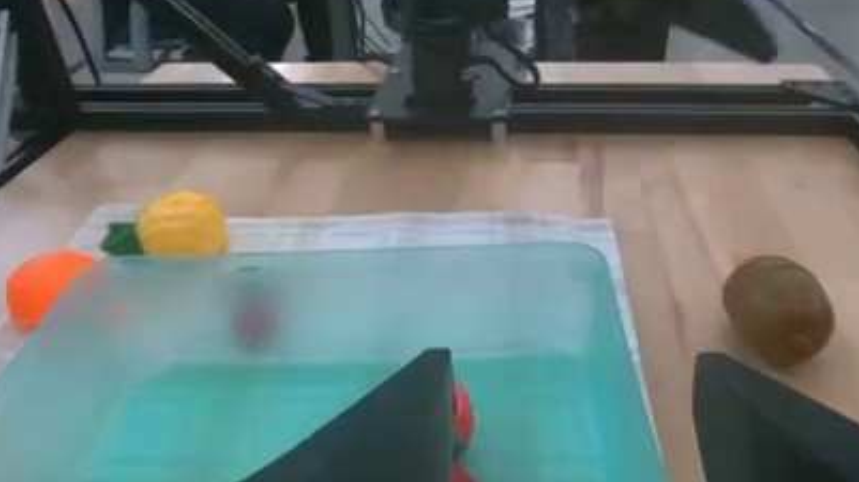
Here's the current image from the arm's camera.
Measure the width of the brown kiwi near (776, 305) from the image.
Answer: ~4.8 cm
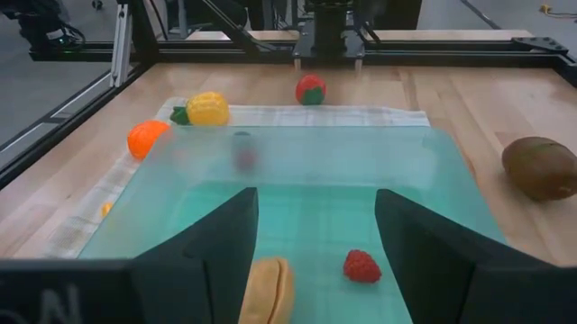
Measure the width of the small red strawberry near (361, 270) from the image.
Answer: ~2.7 cm
